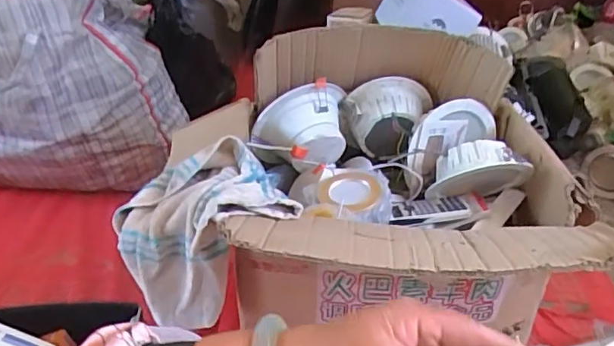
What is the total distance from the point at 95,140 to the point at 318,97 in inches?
22.33

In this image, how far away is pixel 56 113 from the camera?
3.689 feet

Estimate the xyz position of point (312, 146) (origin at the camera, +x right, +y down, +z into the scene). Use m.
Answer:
(0.010, -0.044, 0.882)

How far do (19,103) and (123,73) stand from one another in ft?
0.690

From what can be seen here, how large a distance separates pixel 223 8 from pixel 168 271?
4.181 ft

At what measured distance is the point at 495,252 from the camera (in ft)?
1.839

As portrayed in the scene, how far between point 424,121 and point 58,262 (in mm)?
826

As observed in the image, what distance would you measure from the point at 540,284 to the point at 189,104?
1.239 meters

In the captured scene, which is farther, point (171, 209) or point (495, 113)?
point (495, 113)

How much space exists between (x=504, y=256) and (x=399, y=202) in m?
0.338

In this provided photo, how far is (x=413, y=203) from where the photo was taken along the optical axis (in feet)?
2.867

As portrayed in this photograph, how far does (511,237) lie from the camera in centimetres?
60.4

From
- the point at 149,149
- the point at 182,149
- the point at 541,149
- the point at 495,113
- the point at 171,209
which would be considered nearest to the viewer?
the point at 171,209

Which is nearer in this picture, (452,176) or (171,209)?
(171,209)

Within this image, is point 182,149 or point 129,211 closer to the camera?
point 129,211

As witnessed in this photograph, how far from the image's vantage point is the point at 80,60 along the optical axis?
112.6cm

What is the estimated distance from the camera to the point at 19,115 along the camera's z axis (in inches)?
44.69

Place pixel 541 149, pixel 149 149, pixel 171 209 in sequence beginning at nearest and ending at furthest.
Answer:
1. pixel 171 209
2. pixel 541 149
3. pixel 149 149

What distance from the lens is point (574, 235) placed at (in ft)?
1.972

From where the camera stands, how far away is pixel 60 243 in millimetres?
1208

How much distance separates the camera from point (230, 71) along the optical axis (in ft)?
6.070

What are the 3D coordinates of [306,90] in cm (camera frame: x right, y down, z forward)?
(0.0, -13.4, 88.3)

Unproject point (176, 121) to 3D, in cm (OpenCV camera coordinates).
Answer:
(-31.9, -12.5, 135.7)
